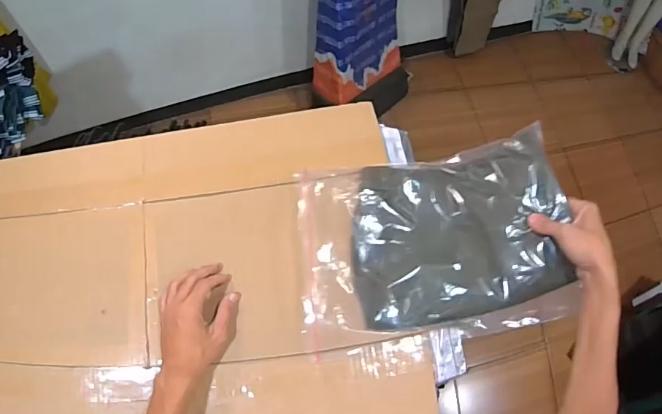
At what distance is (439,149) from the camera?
1643 millimetres

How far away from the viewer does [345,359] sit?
22.39 inches

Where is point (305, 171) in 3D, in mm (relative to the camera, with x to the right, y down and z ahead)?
(-39, -53, 673)

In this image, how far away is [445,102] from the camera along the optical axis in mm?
1893

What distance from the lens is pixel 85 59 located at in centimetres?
153.0

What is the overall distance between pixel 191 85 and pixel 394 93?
88.3 cm

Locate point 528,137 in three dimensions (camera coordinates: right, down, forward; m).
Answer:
(0.285, -0.088, 0.589)

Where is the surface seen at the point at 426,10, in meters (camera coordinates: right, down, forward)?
(0.456, -0.849, 1.832)

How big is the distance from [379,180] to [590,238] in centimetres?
31.4

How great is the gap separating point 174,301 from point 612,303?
0.551 m

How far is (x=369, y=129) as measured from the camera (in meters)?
0.714

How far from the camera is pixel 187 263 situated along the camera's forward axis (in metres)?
0.617

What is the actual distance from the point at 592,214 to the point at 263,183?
1.564ft

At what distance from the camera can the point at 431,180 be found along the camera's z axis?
2.101ft

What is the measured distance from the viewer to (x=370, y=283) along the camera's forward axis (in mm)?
596

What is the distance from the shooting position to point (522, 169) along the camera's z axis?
0.577 metres
